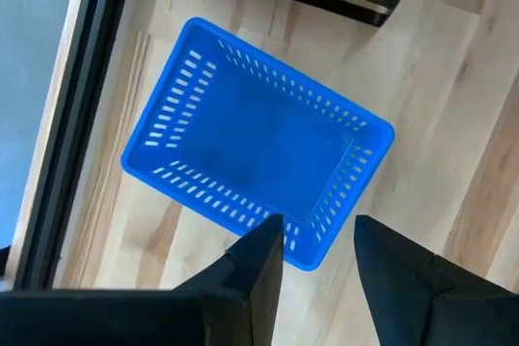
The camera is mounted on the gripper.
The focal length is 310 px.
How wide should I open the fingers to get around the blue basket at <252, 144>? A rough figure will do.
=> ~15 cm.
